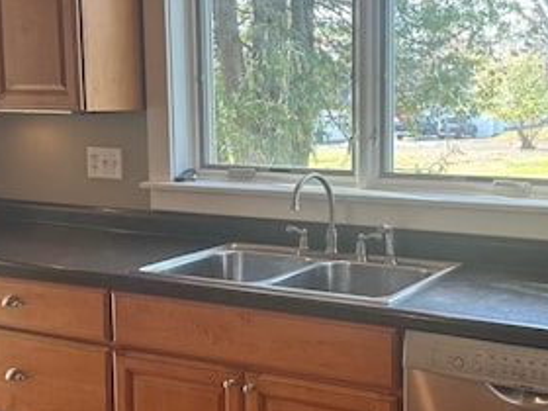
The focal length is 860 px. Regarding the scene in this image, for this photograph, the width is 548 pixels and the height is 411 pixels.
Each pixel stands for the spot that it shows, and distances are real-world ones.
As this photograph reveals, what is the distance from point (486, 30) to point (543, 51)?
18 cm

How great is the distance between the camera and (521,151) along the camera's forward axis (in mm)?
2430

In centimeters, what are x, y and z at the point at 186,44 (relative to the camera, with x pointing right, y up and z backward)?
(-29, 55, -297)

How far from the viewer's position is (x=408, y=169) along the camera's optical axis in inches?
104

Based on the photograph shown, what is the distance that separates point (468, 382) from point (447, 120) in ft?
3.12

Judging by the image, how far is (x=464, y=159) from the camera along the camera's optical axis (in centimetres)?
252

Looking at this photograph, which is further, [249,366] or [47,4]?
[47,4]

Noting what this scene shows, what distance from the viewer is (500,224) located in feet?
7.77

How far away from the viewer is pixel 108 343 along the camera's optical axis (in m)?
2.40

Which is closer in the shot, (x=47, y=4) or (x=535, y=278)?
(x=535, y=278)

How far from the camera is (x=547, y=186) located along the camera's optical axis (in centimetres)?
239

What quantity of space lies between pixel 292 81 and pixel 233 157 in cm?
36

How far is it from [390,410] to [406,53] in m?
1.13

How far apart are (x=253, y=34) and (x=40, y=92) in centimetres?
72

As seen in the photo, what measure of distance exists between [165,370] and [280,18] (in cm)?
121

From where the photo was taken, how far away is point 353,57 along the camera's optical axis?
2649mm

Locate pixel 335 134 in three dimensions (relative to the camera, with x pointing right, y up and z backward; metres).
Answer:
(0.20, 0.23, -2.75)

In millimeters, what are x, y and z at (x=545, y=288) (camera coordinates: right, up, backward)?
(682, -209, -2103)

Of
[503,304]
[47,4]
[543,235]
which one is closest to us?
[503,304]

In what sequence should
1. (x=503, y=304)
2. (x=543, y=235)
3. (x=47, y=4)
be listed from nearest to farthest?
(x=503, y=304) → (x=543, y=235) → (x=47, y=4)

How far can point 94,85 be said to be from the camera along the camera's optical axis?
2820 mm

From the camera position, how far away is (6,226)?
3.27 meters
